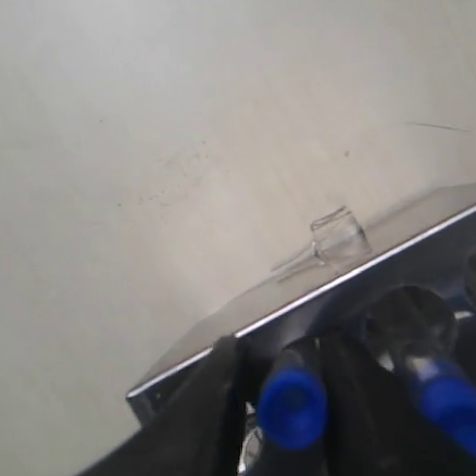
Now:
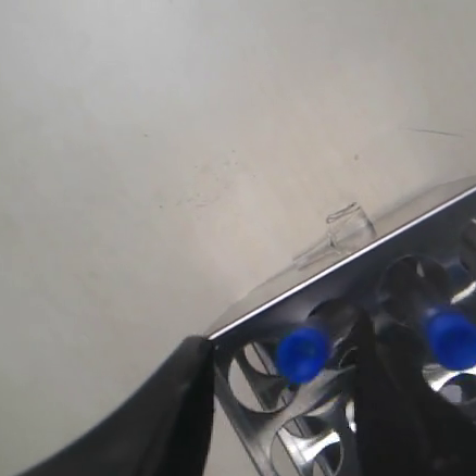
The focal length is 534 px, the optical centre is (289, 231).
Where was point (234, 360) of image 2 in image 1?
hidden
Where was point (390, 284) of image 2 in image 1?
[379, 318]
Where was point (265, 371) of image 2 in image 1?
hidden
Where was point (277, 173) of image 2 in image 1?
[255, 169]
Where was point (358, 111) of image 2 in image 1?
[349, 99]
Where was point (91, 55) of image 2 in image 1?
[41, 27]
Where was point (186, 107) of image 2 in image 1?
[150, 90]
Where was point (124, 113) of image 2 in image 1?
[78, 96]
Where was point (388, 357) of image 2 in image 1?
on the gripper
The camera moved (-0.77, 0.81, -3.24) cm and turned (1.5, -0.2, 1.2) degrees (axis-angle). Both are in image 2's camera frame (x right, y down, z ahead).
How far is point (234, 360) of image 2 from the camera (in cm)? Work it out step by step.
Match in image 1: hidden, so can't triangulate
Depth ≈ 16.1 cm
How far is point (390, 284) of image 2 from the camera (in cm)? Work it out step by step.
Match in image 1: (379, 318)
Lens distortion: small
Corrected for the turn = (379, 318) rotated by (-1.5, 0.2, -1.2) degrees = (383, 331)
Parallax in y = 331 - 284 = 47 px
Pixels from centre = 331 - 231 = 100 px
Depth = (focal length × move down - pixels from centre × move ahead) / parallax = (534 × 0.81 - 100 × (-3.24)) / 47 = (432.54 - (-324)) / 47 = 756.54 / 47 = 16.1 cm
